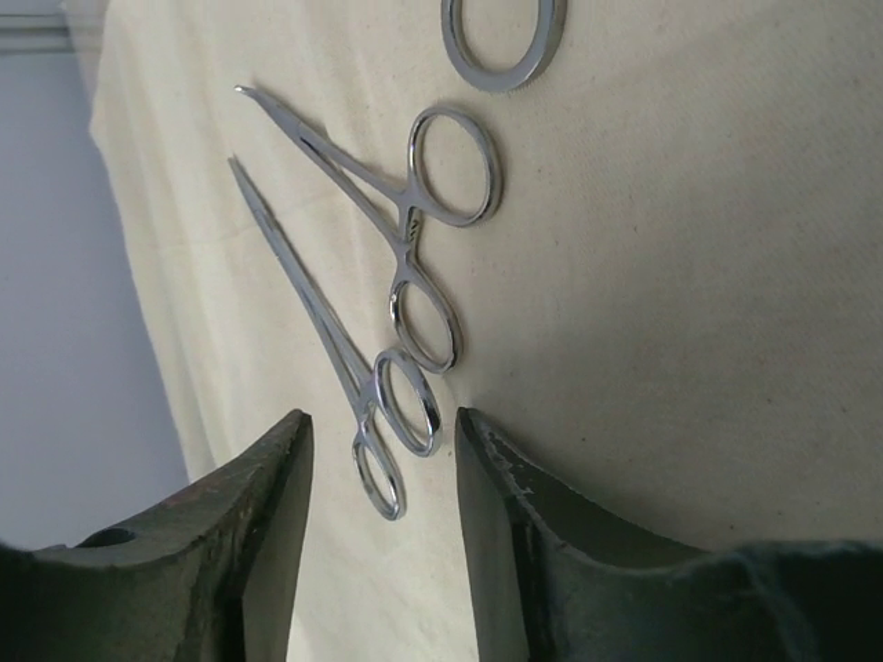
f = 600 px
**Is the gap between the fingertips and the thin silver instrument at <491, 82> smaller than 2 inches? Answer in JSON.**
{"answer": false}

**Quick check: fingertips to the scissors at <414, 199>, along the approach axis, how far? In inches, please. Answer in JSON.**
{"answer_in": 1.2}

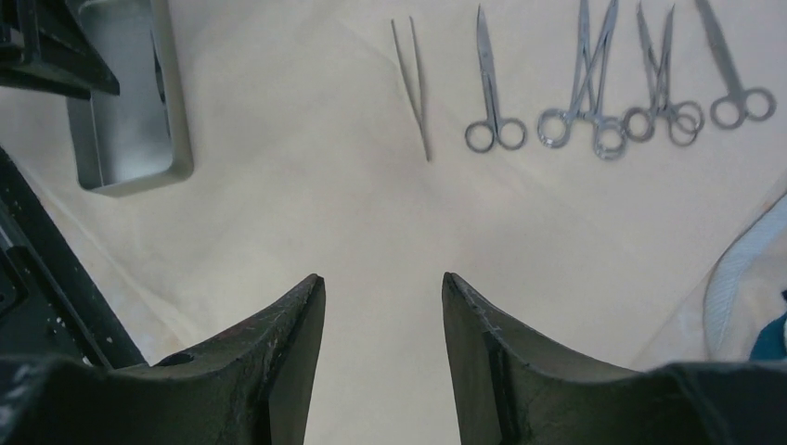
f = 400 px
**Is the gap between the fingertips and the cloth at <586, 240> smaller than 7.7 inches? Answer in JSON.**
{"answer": false}

